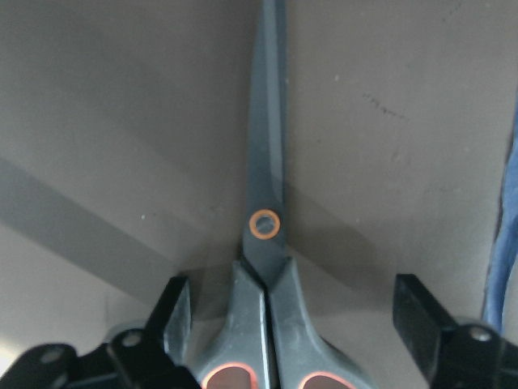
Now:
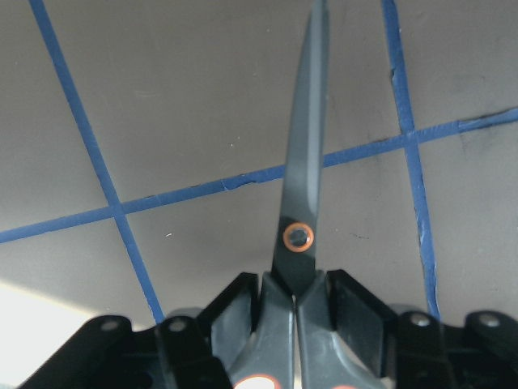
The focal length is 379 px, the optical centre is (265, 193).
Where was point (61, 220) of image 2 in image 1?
out of view
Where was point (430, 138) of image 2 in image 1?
out of view
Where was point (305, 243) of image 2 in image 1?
moved
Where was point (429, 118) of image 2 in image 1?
out of view
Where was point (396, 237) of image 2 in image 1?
[464, 129]
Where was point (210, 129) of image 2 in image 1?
out of view
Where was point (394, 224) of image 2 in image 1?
[467, 97]
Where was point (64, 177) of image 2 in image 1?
out of view
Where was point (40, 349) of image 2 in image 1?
out of view
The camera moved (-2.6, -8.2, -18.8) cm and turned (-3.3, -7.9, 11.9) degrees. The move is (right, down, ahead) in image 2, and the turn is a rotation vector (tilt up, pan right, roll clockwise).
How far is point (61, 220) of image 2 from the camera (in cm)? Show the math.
Match in image 1: out of view, so can't triangulate
Depth by eye ≈ 31.7 cm
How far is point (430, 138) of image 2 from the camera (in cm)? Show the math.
Match in image 1: out of view, so can't triangulate
Depth by eye ≈ 28.5 cm
